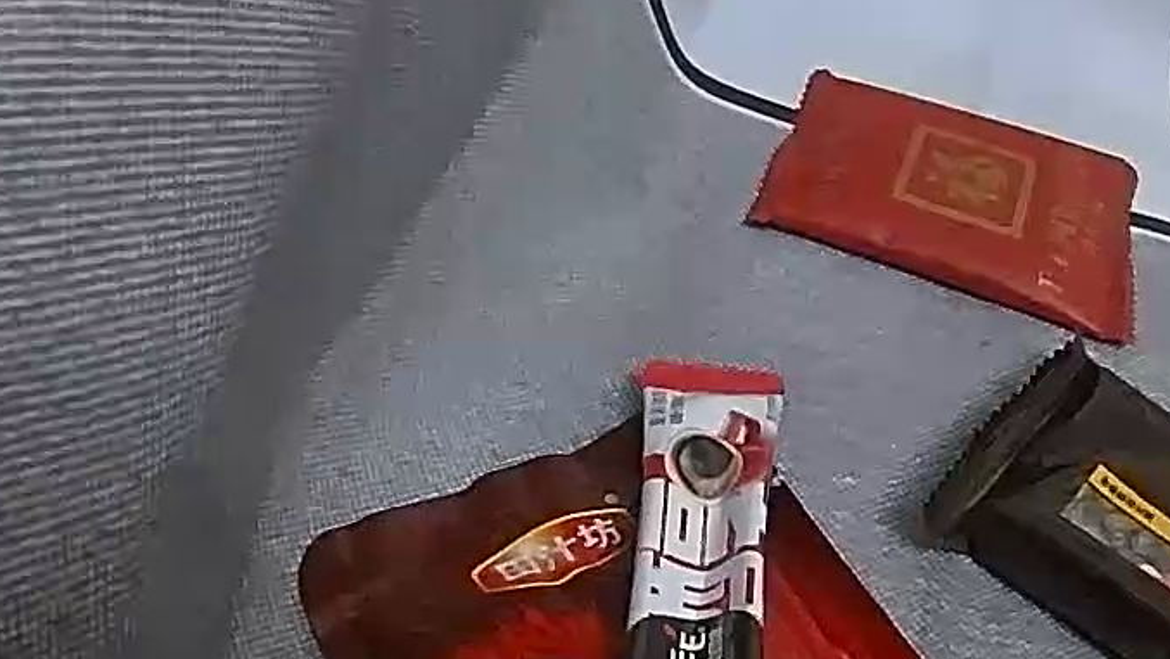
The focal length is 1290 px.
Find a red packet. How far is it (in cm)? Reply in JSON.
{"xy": [1004, 213], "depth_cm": 27.0}
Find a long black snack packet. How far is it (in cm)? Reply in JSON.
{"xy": [1082, 493], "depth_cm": 21.0}
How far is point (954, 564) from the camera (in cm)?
21.5
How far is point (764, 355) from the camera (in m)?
0.243
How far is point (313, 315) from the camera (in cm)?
18.0
